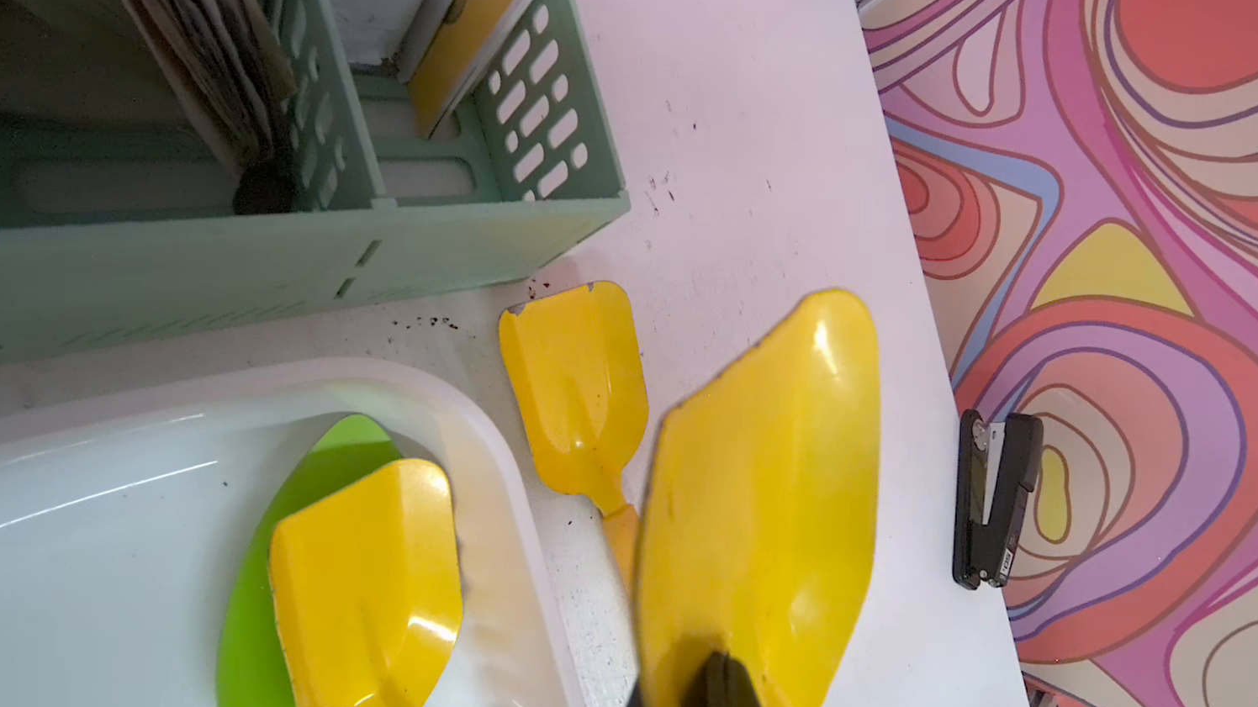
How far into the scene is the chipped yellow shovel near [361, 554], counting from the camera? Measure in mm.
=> 182mm.
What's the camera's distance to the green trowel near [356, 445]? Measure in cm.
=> 20.0cm.
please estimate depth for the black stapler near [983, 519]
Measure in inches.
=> 20.0in.
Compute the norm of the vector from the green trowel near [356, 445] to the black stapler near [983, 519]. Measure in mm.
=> 502mm.
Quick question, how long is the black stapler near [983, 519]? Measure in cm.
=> 13.6cm.
